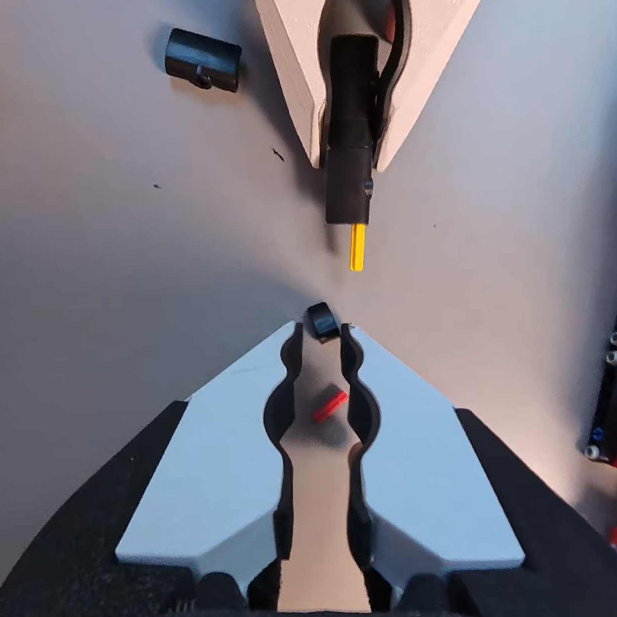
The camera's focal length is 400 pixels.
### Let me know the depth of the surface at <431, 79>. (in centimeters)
13.2 cm

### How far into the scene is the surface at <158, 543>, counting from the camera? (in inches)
2.4 in

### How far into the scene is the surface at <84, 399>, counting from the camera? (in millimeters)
148 mm

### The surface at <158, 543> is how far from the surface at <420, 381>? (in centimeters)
6.9 cm

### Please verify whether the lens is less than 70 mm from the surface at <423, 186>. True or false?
False

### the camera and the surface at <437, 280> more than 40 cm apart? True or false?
False

